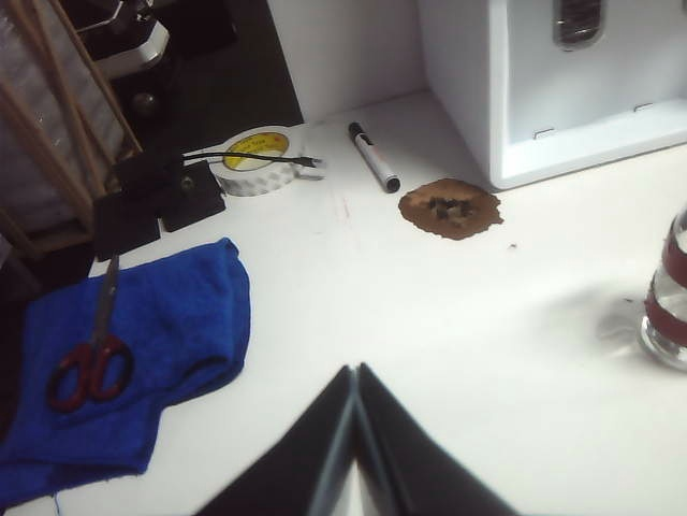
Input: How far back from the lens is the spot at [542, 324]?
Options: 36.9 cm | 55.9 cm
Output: 36.9 cm
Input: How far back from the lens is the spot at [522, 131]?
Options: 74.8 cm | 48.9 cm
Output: 48.9 cm
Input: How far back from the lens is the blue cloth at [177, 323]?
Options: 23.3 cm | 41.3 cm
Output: 41.3 cm
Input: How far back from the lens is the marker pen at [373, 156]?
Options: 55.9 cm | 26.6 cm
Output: 55.9 cm
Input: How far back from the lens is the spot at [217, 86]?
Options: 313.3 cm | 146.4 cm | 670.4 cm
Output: 313.3 cm
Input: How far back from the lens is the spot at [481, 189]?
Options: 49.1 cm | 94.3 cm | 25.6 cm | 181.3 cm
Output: 49.1 cm
